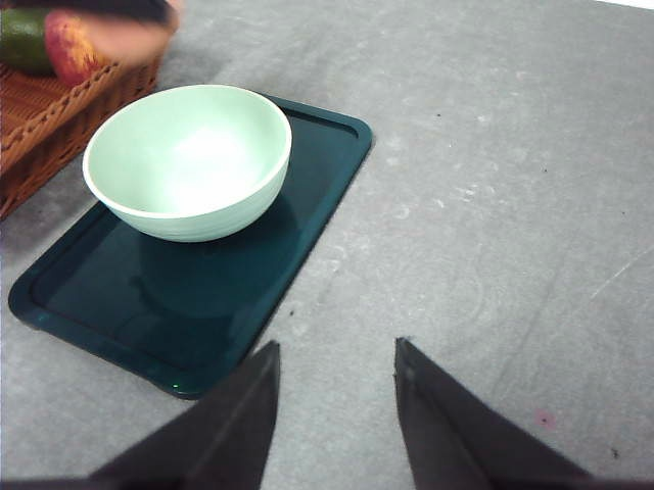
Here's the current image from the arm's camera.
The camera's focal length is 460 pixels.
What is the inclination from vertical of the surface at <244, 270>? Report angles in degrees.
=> 88
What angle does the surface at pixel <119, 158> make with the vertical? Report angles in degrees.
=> 18
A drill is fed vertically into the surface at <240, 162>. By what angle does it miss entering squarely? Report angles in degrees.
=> 51
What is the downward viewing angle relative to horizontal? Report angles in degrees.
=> 52
